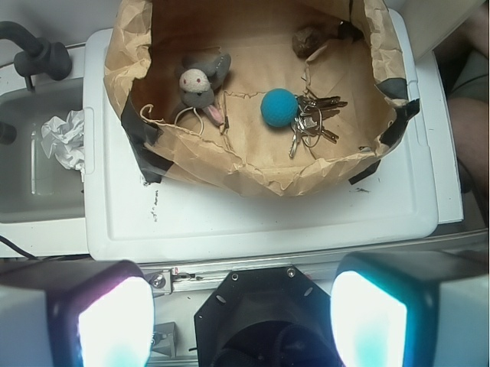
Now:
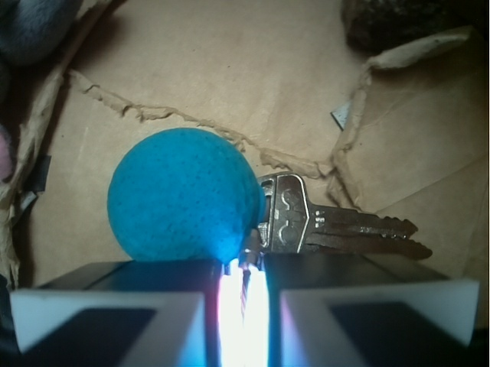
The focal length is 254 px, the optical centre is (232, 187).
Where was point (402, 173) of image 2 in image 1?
[326, 85]
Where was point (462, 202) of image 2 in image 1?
[345, 86]
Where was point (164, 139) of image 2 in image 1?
[270, 92]
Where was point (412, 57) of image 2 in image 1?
[315, 56]
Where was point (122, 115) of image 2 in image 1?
[244, 98]
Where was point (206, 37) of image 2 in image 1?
[258, 68]
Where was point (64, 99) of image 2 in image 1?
[224, 98]
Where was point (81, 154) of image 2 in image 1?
[236, 112]
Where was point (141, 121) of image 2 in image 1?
[249, 98]
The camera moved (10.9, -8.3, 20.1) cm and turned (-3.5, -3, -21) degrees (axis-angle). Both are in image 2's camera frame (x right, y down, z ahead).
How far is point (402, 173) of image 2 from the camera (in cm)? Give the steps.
Same point in image 1: (326, 85)
Lens distortion: too large to triangulate
Estimated depth ≈ 8.2 cm
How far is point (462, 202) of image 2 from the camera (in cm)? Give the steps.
Same point in image 1: (345, 86)
Lens distortion: too large to triangulate
Estimated depth ≈ 7.8 cm
